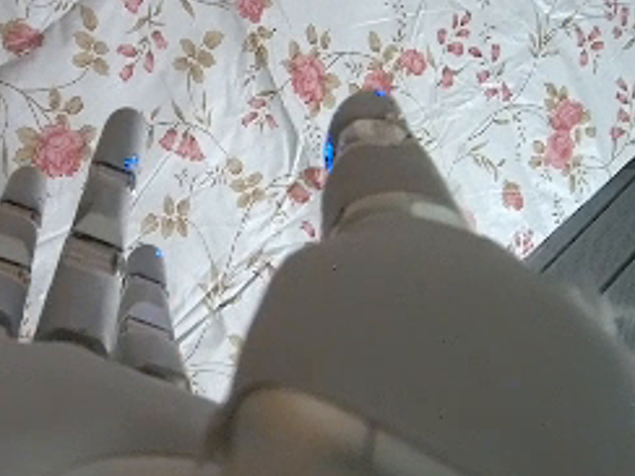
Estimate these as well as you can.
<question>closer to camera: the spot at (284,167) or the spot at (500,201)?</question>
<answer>The spot at (284,167).</answer>
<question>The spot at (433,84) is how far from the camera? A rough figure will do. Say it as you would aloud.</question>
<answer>Eighty-six centimetres.</answer>
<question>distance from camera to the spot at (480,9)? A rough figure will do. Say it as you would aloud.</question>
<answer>Eighty-nine centimetres.</answer>
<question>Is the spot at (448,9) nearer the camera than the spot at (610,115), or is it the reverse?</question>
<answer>The spot at (448,9).</answer>
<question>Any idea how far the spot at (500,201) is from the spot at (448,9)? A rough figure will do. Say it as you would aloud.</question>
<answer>Twenty-six centimetres.</answer>
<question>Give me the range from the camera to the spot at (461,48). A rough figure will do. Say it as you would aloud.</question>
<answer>Eighty-eight centimetres.</answer>
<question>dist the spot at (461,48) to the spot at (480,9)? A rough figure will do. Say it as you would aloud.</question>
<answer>Six centimetres.</answer>
